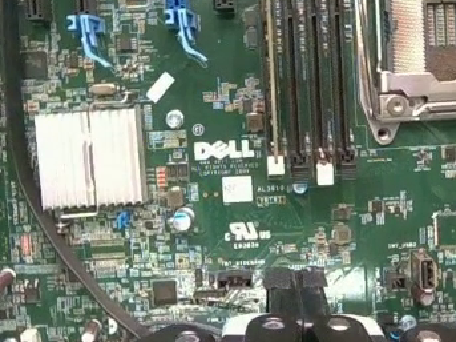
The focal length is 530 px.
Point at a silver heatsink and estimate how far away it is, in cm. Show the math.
Pixel: (89, 151)
Opposite edges: (38, 162), (143, 155)
Apparent size = √((143 - 38)² + (162 - 155)²) = 105 px
True size ≈ 4.6 cm
Distance from the camera = focal length · true size / apparent size = 530 · 4.6 / 105 = 23.2 cm
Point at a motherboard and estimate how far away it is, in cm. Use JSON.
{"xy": [305, 55], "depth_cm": 23.2}
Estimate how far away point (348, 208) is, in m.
0.236
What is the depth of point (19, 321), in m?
0.237
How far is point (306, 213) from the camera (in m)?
0.236
